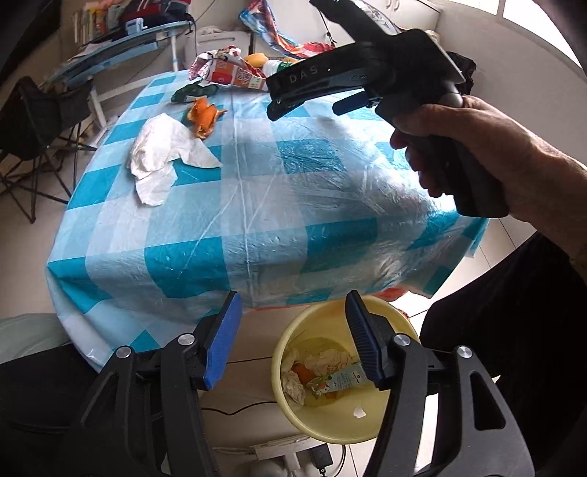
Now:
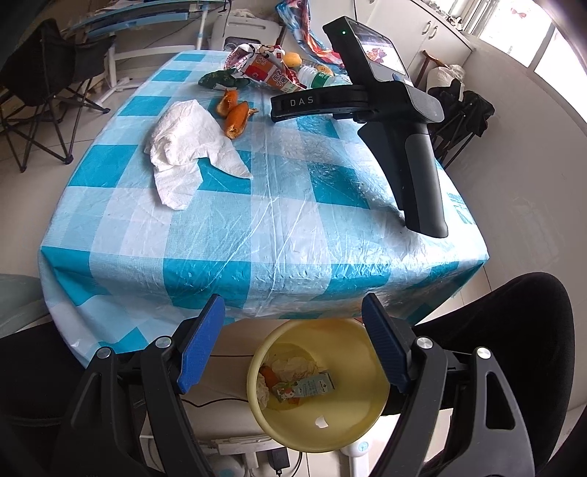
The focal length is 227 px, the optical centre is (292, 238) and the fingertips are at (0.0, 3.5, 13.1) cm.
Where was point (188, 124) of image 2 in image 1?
[159, 134]
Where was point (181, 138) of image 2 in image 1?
[154, 147]
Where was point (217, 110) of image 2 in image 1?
[188, 119]
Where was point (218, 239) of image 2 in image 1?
[190, 222]
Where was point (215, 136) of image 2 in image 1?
[186, 139]
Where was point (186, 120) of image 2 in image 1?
[157, 131]
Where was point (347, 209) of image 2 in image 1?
[321, 174]
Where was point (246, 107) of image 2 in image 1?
[213, 109]
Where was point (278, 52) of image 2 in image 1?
[234, 51]
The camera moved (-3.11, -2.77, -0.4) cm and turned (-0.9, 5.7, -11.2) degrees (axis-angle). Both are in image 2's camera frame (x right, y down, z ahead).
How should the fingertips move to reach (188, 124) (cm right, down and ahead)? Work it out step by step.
Match in image 1: (159, 134)
Lens distortion: too large to triangulate
Depth by eye ~ 16.4 cm
Right of the camera ~ -9.0 cm
Down from the camera ~ -9.8 cm
From the fingertips = (right, down, depth) - fingertips = (-9.0, -9.8, 16.4) - (0.0, 3.5, 13.1) = (-9.0, -13.3, 3.3) cm
Between the fingers? no
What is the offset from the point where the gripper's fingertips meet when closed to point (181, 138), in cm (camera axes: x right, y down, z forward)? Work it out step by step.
Match in image 1: (154, 147)
Lens distortion: too large to triangulate
Depth by eye ~ 15.8 cm
Right of the camera ~ -9.1 cm
Down from the camera ~ -8.2 cm
From the fingertips = (right, down, depth) - fingertips = (-9.1, -8.2, 15.8) - (0.0, 3.5, 13.1) = (-9.1, -11.7, 2.7) cm
Between the fingers? no
